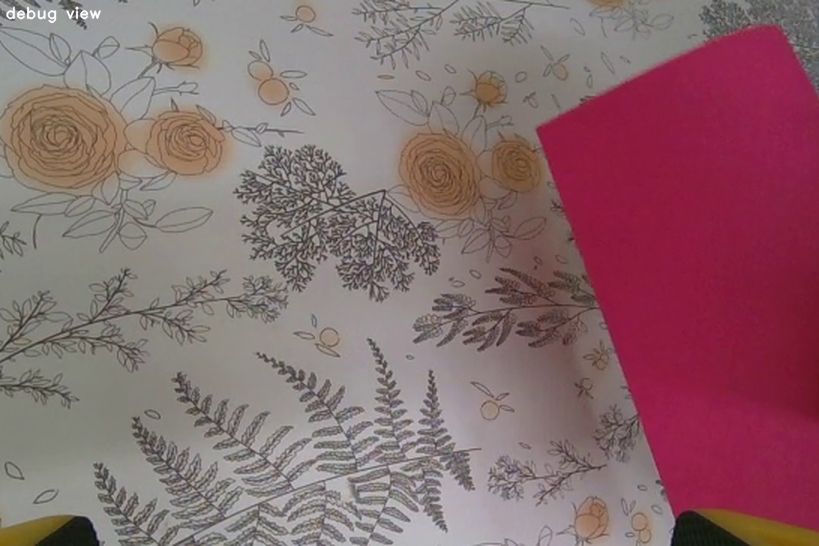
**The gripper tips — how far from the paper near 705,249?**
14.3cm

